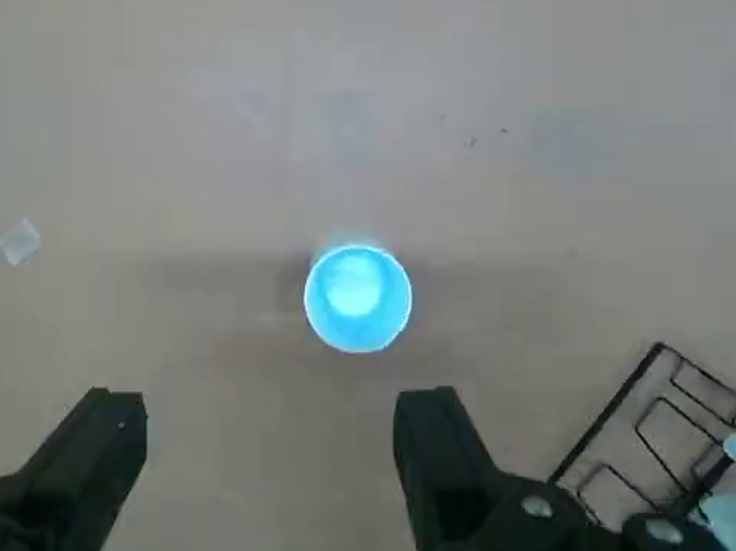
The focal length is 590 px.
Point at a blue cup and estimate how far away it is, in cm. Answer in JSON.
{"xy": [358, 298], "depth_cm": 55.9}
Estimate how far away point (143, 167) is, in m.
0.57
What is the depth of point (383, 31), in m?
0.56
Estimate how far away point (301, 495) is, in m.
0.60
